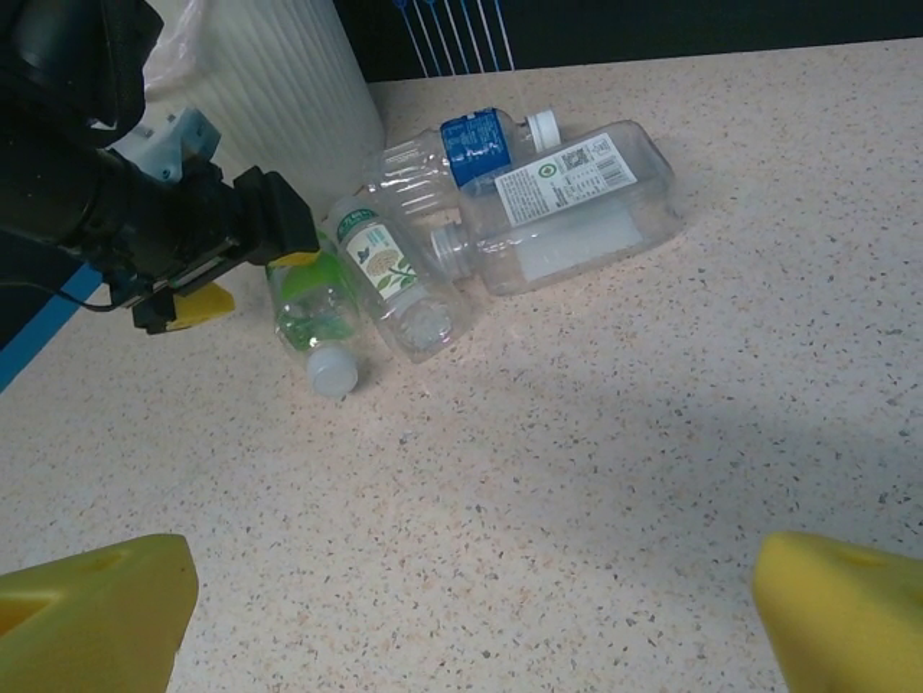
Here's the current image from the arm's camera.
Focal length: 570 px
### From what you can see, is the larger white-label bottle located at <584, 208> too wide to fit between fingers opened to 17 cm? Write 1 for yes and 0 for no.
0

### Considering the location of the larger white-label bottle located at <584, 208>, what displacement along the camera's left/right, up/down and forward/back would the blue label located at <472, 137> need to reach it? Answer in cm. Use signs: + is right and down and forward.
+7.0, +7.4, -7.7

